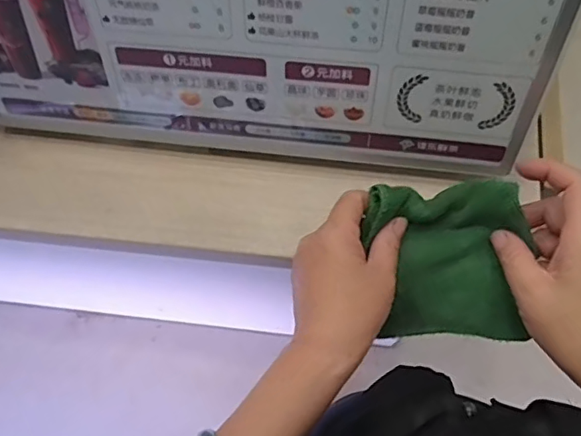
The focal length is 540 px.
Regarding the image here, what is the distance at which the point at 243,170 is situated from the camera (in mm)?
441

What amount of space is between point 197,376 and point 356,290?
935 mm

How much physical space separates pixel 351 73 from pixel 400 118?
2.03 inches

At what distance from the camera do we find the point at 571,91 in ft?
5.087

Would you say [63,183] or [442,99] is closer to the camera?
[442,99]

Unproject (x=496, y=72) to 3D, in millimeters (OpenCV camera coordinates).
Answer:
(137, -97, 356)

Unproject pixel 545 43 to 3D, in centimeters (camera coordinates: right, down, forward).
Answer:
(15.9, -10.9, 33.5)

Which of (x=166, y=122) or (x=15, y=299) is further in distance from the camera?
(x=15, y=299)

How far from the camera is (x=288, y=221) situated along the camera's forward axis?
1.413ft

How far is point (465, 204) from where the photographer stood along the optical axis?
37.0cm

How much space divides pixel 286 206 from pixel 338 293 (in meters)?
0.120

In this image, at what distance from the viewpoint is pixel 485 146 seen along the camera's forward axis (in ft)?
1.304

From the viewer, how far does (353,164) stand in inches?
16.90

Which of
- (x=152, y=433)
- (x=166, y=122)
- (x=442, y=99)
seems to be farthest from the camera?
(x=152, y=433)

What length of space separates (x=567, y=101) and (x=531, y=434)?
62.68 inches

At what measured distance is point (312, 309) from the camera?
334mm

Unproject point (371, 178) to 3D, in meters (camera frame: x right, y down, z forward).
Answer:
(0.066, -0.032, 0.435)

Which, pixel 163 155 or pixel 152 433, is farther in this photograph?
pixel 152 433

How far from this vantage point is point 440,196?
0.374 metres

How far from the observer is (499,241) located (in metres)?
0.360

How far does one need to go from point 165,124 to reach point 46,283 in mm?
970

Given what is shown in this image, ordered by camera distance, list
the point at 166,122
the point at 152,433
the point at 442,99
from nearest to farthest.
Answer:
the point at 442,99 < the point at 166,122 < the point at 152,433

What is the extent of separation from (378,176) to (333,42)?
124 mm
